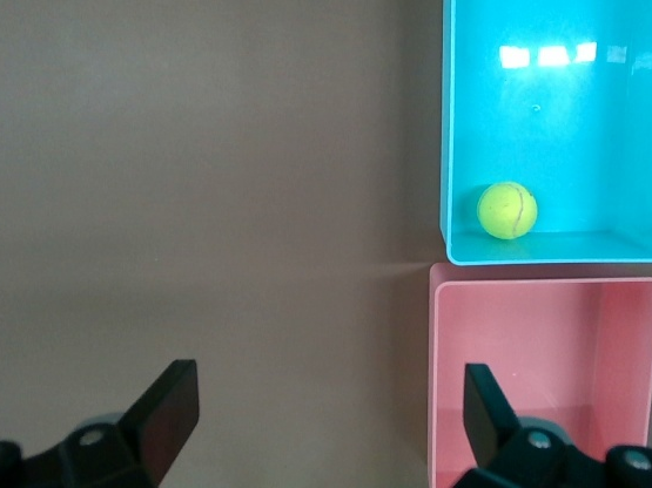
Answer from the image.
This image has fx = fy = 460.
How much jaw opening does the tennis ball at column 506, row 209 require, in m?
approximately 0.064 m
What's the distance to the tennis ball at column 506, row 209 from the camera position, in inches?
approximately 19.7 in
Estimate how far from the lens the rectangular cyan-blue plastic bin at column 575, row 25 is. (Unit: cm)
approximately 52.1 cm
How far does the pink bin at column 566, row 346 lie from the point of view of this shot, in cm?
approximately 58.5 cm
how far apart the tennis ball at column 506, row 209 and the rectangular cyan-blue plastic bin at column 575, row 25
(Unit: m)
approximately 0.231 m
